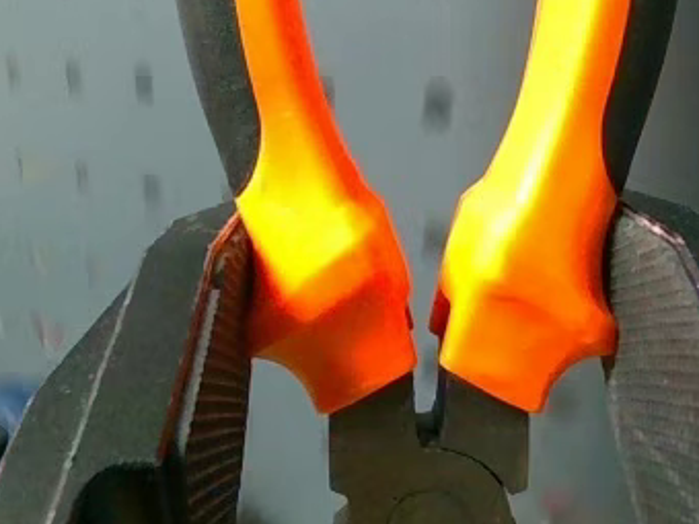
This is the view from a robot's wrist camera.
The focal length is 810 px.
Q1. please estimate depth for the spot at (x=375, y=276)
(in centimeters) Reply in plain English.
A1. Its depth is about 8.4 centimeters.

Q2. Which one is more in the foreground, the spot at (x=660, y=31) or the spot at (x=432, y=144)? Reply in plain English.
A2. Closer: the spot at (x=660, y=31)

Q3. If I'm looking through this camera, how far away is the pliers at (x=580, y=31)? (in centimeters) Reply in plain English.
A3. Depth: 7.6 centimeters.

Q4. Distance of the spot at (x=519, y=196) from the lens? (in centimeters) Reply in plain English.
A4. 8.2 centimeters from the camera.

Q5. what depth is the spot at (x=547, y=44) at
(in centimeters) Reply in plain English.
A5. 7.9 centimeters.

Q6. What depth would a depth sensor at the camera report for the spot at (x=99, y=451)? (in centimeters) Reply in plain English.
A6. 6.3 centimeters, roughly.

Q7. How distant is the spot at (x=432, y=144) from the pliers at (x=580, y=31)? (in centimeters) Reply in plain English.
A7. Approximately 6.7 centimeters.

